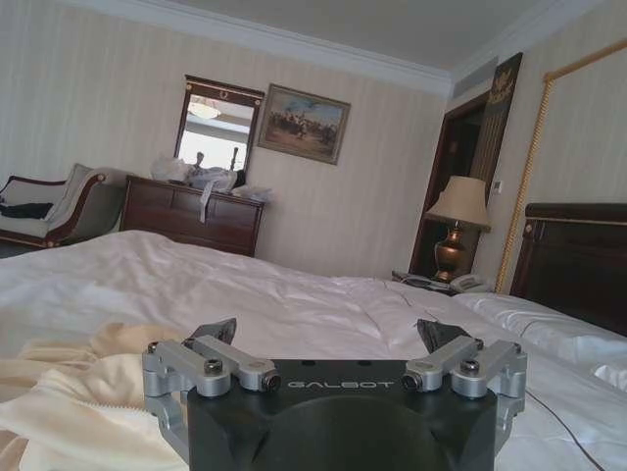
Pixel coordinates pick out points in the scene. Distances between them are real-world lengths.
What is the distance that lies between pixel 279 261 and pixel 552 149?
8.220 feet

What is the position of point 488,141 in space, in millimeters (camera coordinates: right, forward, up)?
(1335, 2838, 718)

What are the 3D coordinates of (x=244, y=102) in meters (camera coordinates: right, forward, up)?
(-0.616, 3.650, 1.295)

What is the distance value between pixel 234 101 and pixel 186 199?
3.598ft

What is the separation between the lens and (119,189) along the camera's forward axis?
3322mm

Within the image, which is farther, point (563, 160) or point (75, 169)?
point (75, 169)

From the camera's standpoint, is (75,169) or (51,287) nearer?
(51,287)

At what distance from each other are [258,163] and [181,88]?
1004 millimetres

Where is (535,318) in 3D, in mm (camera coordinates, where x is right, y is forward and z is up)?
(889, 1493, -315)

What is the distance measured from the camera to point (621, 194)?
1654mm

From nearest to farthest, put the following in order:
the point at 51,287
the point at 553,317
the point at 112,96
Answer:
the point at 51,287, the point at 553,317, the point at 112,96

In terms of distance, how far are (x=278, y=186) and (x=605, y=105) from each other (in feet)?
8.617

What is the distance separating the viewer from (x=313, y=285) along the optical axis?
164.4 centimetres

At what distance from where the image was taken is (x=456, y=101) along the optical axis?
364.5 centimetres

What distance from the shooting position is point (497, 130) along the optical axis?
274.5 cm

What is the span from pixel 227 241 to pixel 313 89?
1.708 meters

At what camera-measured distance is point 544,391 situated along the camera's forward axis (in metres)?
0.691

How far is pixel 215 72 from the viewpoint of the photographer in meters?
3.653

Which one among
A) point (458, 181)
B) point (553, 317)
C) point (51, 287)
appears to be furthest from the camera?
point (458, 181)

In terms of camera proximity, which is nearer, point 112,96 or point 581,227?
point 581,227

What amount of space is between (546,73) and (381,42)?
5.198 feet

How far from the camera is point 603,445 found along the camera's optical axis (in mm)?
546

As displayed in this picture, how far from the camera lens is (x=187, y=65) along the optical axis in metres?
3.627
